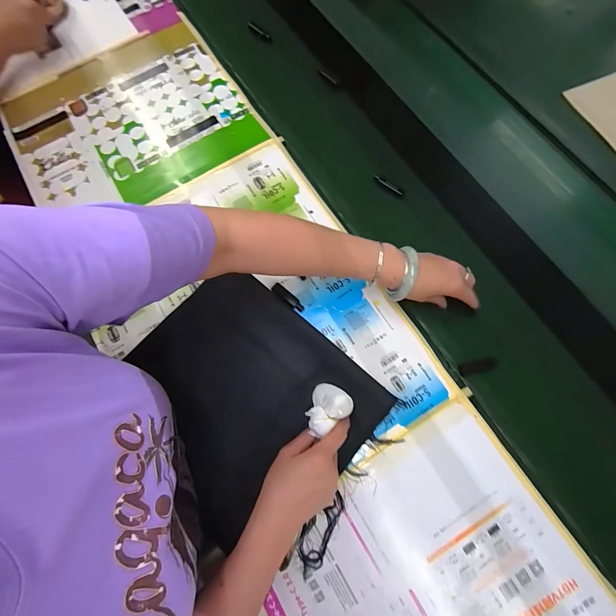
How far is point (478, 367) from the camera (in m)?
0.43
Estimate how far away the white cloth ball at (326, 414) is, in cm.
37.6
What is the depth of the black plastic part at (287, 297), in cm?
45.2
